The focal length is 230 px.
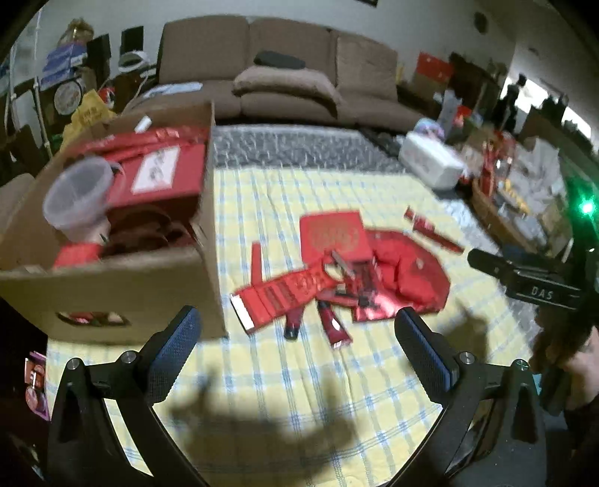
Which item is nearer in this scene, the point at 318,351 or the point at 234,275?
the point at 318,351

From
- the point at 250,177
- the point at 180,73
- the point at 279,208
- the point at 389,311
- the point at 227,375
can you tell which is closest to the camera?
the point at 227,375

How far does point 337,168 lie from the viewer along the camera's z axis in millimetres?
505

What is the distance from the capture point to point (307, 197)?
0.406 m

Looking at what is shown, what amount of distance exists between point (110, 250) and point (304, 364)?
0.731 ft

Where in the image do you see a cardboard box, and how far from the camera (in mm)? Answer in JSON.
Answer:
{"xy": [112, 281], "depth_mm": 107}

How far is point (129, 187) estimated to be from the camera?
0.208 metres

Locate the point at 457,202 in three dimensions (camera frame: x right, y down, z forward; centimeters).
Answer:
(44.6, -10.8, 52.4)

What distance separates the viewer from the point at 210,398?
0.569ft

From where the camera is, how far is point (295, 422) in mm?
170

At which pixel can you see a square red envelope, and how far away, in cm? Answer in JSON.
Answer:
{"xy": [333, 234], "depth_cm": 33.3}

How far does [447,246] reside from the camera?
37.2 centimetres

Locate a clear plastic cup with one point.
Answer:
(76, 194)

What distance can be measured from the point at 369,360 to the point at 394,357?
0.034 m

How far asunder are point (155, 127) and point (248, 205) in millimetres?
231

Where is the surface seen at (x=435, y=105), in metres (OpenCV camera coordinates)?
(1.007, -0.990, 1.249)

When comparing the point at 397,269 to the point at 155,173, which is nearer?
the point at 155,173

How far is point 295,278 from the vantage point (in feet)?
0.895

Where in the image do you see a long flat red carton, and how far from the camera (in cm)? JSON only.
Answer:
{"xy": [276, 300], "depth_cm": 24.9}

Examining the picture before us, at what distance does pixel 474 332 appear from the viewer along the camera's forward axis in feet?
0.852

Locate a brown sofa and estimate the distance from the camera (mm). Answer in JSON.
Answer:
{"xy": [287, 104], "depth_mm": 968}

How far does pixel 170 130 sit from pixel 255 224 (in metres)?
0.200
